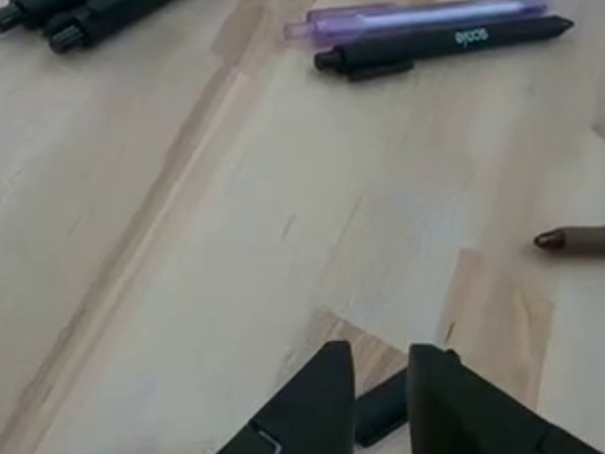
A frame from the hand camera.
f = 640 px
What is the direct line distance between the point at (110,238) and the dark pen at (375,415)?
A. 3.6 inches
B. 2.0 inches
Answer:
A.
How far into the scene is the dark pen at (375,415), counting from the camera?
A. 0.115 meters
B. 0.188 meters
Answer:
B.
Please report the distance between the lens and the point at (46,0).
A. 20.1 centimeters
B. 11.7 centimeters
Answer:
A.
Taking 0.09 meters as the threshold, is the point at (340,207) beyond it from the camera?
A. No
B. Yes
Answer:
B.
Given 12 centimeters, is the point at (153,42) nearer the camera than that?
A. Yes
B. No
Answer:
B.
